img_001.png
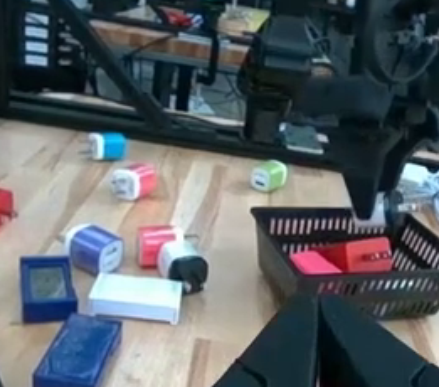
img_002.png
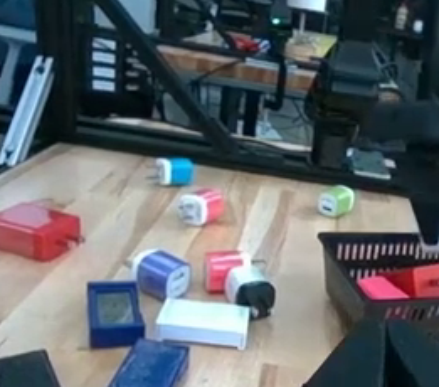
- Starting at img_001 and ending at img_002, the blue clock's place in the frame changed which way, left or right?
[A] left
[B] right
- B
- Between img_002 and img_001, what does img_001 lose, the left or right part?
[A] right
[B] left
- B
